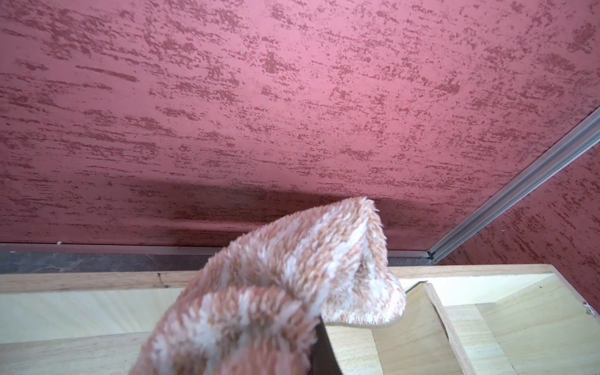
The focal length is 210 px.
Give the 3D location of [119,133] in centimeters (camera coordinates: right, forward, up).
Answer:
(-27.6, 32.6, 7.6)

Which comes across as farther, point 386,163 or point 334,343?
point 386,163

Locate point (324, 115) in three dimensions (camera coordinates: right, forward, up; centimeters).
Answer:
(4.3, 34.5, 10.9)

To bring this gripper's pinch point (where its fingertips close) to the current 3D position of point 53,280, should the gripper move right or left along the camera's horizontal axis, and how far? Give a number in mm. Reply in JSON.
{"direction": "left", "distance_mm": 152}

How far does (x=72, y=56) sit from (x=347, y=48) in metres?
0.340

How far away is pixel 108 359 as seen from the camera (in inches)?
7.49

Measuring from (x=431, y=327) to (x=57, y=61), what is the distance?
483mm

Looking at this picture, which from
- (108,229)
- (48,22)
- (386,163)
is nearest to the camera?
(48,22)

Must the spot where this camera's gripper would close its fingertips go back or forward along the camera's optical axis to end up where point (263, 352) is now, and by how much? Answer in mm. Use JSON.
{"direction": "back", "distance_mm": 37}

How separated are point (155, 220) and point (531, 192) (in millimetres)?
903

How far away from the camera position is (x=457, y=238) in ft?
2.206

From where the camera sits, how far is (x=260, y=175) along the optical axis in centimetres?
41.8

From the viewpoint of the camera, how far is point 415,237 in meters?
0.681

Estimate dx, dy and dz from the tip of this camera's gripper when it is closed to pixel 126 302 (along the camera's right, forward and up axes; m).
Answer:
(-0.124, 0.056, -0.028)

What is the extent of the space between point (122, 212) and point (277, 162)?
34.6 centimetres

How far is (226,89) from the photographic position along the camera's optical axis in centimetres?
29.9

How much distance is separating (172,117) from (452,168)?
1.865ft

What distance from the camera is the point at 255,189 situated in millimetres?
444

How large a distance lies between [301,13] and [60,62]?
0.297 metres

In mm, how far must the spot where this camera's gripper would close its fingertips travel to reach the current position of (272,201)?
387

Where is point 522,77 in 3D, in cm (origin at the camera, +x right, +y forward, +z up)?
(36.6, 34.2, 16.7)

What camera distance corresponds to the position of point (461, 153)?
1.476 ft

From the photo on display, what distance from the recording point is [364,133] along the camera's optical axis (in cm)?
38.2

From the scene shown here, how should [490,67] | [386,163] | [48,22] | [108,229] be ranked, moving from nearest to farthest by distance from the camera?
[48,22], [490,67], [386,163], [108,229]

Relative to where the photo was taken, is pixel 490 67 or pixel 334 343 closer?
pixel 334 343

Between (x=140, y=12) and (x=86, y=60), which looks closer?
(x=140, y=12)

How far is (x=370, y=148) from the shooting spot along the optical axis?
0.408 meters
